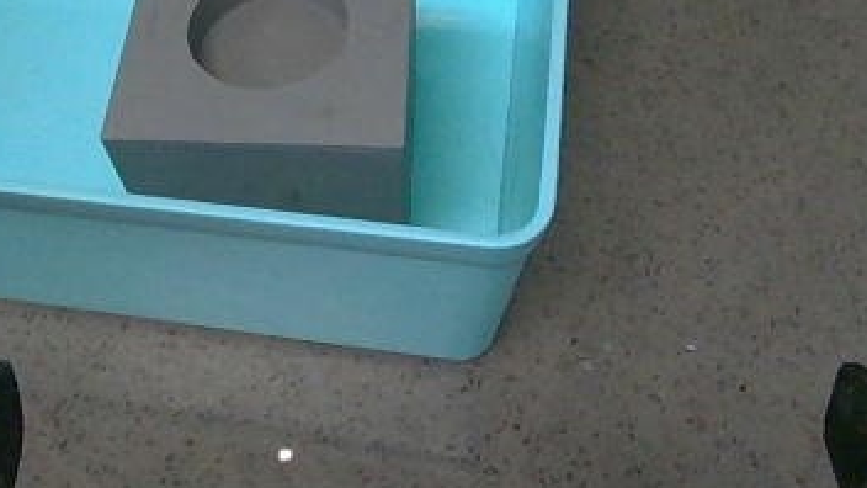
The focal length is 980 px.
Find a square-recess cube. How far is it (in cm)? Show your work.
Position in the image: (269, 35)
Endpoints: (118, 65), (409, 73)
Size in pixels = sqrt((409 - 118)^2 + (73 - 65)^2) = 291 px
Actual size: about 8.9 cm
Depth = focal length * actual size / size in pixels = 980 * 8.9 / 291 = 30.0 cm
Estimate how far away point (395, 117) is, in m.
0.283
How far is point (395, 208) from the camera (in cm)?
30.3
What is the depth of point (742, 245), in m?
0.341
